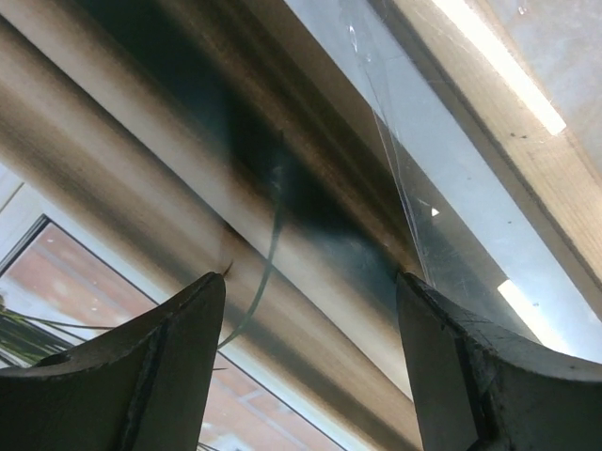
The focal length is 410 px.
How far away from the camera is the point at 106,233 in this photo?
0.504 ft

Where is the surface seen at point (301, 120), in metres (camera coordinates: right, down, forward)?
(0.000, -0.033, 0.127)

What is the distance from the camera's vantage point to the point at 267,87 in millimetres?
123

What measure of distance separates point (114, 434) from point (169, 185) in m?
0.09

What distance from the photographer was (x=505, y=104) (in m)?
0.12

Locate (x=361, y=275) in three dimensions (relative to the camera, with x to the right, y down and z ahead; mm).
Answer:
(23, 19, 154)

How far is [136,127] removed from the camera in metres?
0.13

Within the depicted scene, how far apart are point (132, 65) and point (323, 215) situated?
77 mm

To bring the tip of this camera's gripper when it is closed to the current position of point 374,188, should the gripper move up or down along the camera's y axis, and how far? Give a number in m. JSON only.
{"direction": "up", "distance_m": 0.032}

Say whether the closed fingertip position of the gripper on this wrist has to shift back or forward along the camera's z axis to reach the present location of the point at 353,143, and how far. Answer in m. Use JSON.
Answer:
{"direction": "back", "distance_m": 0.020}

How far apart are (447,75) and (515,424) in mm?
95

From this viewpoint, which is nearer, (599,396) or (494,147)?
(599,396)

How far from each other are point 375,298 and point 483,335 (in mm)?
74

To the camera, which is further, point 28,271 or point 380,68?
point 28,271

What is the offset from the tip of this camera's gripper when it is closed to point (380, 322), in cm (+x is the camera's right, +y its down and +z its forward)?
(2.9, 2.0, 1.5)

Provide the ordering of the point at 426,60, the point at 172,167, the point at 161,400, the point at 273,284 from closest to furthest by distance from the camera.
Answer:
the point at 161,400 → the point at 426,60 → the point at 172,167 → the point at 273,284

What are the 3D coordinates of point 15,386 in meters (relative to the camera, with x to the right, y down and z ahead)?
(-0.031, 0.018, 0.045)

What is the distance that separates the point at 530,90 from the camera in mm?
119

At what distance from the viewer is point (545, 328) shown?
15.8cm

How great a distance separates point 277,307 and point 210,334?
4.3cm

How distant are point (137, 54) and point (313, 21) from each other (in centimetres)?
5.3

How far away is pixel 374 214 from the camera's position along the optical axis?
0.462ft

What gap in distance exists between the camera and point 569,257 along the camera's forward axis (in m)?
0.14

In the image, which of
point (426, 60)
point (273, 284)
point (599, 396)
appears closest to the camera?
point (599, 396)

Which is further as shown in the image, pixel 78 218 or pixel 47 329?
pixel 47 329

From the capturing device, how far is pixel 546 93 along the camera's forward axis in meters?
0.12

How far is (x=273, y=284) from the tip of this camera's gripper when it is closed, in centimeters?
1.7
